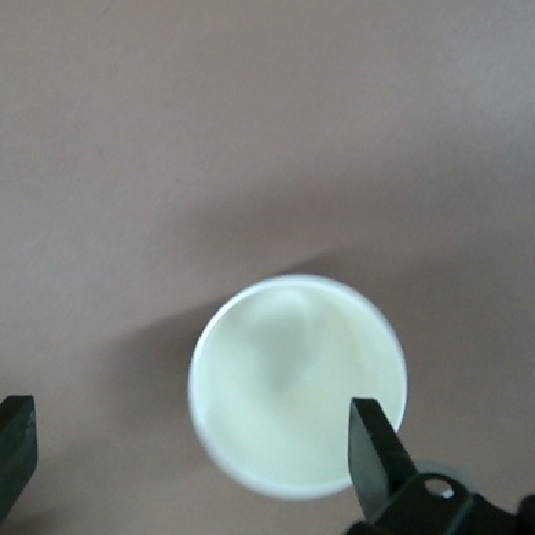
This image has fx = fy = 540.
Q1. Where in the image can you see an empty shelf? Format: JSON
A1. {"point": null}

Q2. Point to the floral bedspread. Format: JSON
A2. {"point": null}

Q3. Give a pixel on the cup, and its distance along the optical axis in cm. Format: JSON
A3. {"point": [297, 387], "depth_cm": 26.9}

